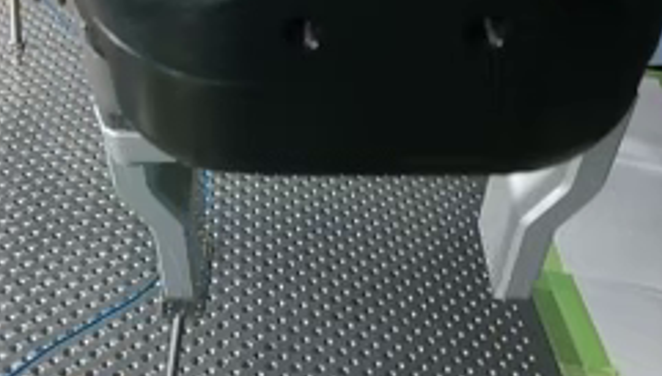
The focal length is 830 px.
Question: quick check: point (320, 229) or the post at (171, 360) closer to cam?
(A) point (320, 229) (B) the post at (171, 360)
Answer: B

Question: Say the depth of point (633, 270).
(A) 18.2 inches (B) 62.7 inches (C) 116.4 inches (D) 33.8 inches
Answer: D

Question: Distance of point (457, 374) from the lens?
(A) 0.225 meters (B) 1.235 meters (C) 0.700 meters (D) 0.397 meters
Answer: C

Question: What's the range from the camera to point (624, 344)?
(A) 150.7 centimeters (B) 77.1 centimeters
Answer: B

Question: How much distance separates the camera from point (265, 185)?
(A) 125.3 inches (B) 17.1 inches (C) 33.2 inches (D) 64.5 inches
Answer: C

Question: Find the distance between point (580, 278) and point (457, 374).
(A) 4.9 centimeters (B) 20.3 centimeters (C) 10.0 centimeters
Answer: B

